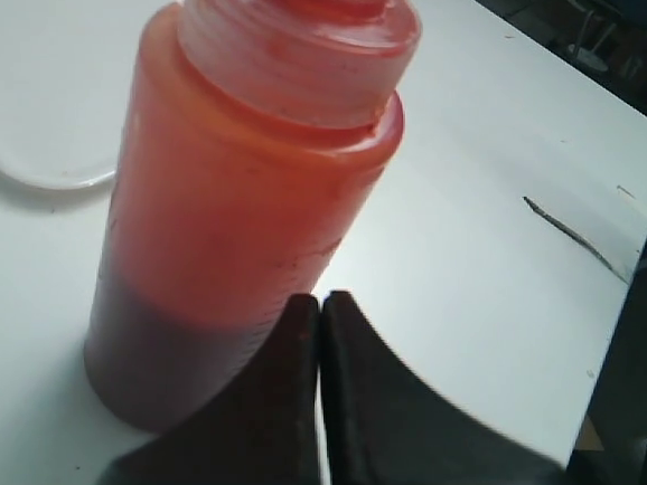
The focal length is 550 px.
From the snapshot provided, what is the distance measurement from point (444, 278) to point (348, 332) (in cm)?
24.3

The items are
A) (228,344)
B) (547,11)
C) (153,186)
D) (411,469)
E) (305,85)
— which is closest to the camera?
(411,469)

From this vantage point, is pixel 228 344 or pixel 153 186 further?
pixel 228 344

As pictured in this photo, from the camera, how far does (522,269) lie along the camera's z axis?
36.8 centimetres

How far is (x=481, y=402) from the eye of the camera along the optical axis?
28.5 cm

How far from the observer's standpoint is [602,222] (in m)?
0.444

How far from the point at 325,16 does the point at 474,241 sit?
0.923 ft

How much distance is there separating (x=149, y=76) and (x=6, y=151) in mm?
184

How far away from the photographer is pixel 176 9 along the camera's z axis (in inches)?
5.14

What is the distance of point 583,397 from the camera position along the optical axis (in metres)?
0.314

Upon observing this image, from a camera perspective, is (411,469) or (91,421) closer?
(411,469)

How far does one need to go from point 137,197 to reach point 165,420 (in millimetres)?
101

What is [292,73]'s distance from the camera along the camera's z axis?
4.33 inches

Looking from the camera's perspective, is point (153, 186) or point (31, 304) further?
point (31, 304)

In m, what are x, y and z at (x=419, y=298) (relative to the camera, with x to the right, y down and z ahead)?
(0.054, 0.032, 0.316)

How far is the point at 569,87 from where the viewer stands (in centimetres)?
60.7

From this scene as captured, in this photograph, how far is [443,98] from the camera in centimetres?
48.6

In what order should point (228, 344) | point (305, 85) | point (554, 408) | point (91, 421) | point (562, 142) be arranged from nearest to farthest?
point (305, 85) → point (228, 344) → point (91, 421) → point (554, 408) → point (562, 142)

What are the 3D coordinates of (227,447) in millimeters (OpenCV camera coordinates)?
(-11, 24, 67)

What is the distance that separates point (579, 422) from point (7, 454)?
0.266 m

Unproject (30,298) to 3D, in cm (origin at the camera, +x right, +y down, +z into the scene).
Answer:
(-12.0, 2.3, 22.8)

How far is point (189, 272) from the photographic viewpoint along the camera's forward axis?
0.473 ft

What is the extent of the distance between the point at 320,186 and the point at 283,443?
0.068 meters
